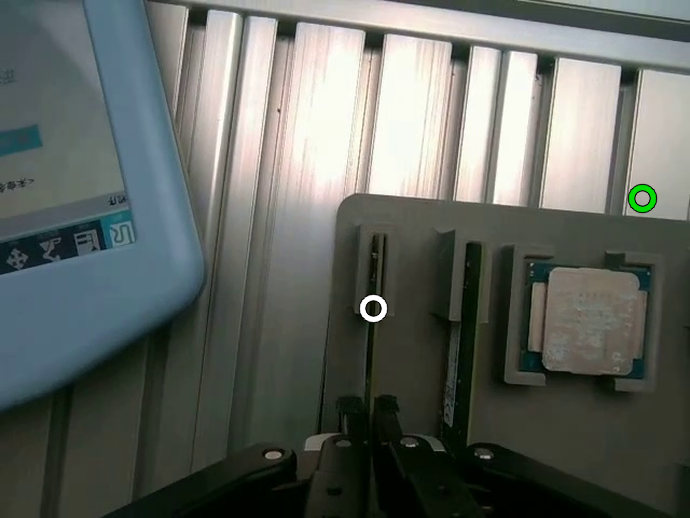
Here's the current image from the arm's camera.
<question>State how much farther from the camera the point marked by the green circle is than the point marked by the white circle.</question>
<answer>The range offset of the point marked by the green circle beyond the point marked by the white circle is 0.031 m.</answer>
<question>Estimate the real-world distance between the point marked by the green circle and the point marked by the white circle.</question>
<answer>From the point marked by the green circle to the point marked by the white circle it is 0.138 m.</answer>
